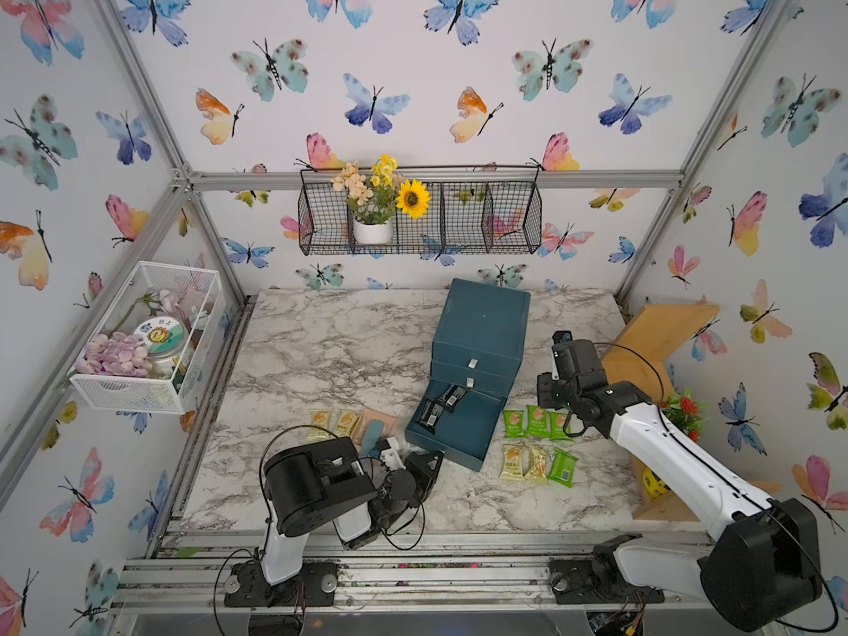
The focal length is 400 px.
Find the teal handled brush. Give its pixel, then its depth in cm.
(373, 434), 93.4 cm
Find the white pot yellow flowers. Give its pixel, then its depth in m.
(377, 192), 0.869 m
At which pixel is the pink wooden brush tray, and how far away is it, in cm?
(370, 426), 95.1 cm
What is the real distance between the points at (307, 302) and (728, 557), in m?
1.081
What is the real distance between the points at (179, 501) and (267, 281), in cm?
64.3
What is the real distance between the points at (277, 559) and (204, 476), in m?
0.403
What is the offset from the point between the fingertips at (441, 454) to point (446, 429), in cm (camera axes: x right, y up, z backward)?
1.7, 4.0, -6.5
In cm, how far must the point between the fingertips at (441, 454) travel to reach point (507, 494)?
16.4
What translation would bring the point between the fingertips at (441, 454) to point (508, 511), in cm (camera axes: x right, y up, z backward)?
13.7, -10.6, 4.6
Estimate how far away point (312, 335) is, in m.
1.142
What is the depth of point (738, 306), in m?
0.814
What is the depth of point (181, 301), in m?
0.803
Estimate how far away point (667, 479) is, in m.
0.504
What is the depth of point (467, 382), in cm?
90.3
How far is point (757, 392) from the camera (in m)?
0.793
